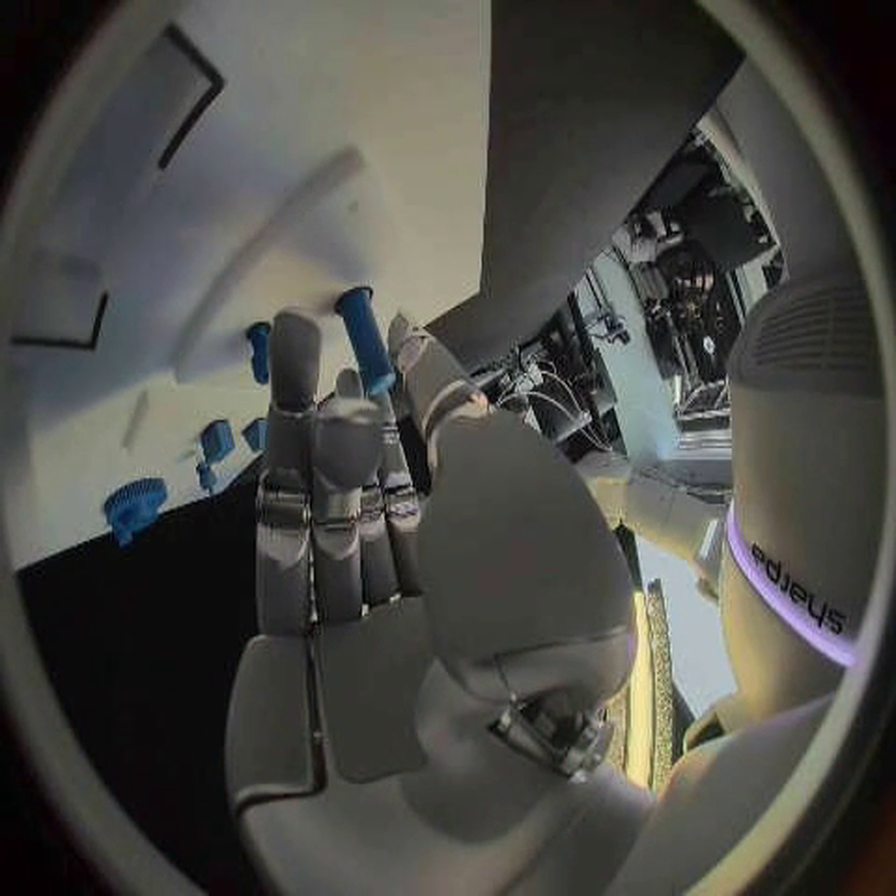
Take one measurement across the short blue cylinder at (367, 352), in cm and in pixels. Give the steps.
Real size ~ 4.7 cm
Edges: (351, 290), (379, 393)
Size in pixels = sqrt((379 - 351)**2 + (393 - 290)**2) = 107 px
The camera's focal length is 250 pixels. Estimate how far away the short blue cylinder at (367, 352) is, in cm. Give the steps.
Depth = focal length * real size / size in pixels = 250 * 4.7 / 107 = 11.0 cm
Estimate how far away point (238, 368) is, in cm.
10.6
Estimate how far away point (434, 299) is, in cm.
18.5
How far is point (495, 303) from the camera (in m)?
0.267
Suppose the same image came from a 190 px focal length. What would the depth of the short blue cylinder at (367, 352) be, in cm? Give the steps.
Depth = focal length * real size / size in pixels = 190 * 4.7 / 107 = 8.3 cm
